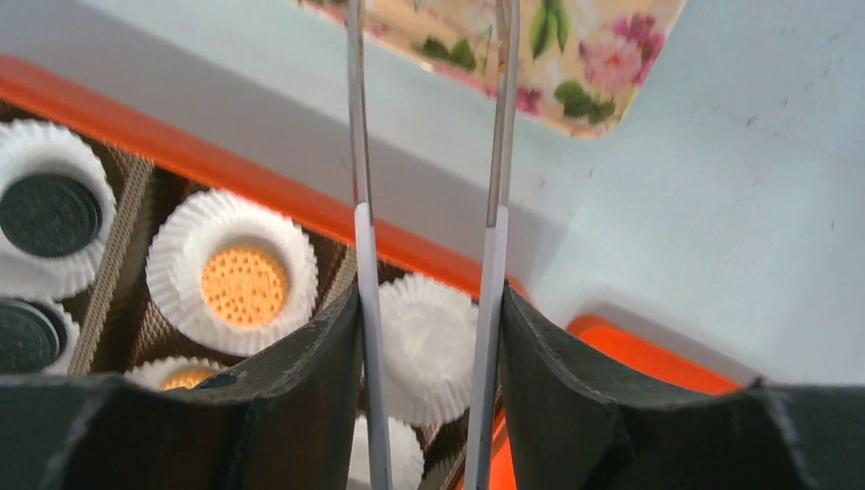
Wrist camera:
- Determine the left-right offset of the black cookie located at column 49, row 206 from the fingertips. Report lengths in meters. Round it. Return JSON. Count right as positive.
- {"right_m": -0.20}
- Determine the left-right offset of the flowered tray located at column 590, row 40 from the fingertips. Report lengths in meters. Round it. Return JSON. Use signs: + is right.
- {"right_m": 0.08}
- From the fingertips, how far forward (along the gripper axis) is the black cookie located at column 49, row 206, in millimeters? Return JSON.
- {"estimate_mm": 80}
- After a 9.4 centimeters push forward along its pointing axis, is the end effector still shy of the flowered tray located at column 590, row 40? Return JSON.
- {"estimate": true}
